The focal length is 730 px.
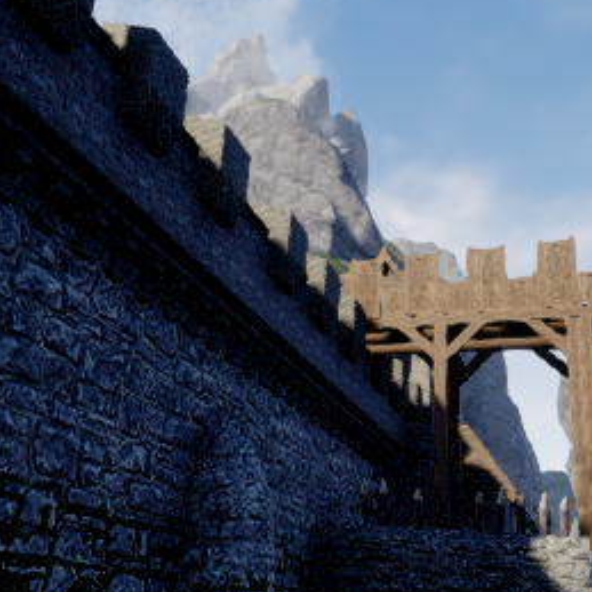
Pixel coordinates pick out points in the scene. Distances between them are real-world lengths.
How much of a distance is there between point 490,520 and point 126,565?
73.2ft

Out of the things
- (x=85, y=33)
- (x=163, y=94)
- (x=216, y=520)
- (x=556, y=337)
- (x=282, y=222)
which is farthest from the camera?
(x=556, y=337)

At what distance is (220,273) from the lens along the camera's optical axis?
1611 cm

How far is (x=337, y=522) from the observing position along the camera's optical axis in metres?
22.9

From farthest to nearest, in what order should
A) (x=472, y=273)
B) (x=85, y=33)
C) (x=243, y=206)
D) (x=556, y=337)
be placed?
(x=472, y=273) > (x=556, y=337) > (x=243, y=206) > (x=85, y=33)

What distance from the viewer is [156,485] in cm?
1380

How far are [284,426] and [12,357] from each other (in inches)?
436

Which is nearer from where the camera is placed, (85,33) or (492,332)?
(85,33)

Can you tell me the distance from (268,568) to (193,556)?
1.65m

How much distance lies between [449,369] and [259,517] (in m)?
13.0

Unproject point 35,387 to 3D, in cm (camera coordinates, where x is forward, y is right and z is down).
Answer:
(1076, -401, 141)

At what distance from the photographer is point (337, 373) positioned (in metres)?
23.7

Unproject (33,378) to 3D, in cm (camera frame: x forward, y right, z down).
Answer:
(1074, -404, 126)

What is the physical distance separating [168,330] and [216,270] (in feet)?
6.31

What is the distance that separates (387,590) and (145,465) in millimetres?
10515

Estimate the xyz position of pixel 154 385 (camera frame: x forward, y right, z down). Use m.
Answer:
(14.03, -2.82, 1.76)

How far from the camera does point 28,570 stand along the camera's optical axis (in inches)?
404

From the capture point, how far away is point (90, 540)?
11.7m

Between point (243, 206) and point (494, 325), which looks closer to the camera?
point (243, 206)

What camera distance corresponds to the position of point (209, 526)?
578 inches

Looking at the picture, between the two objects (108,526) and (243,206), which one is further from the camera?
(243,206)

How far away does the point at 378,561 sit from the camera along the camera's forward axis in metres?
21.4

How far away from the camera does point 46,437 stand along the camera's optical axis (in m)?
10.9
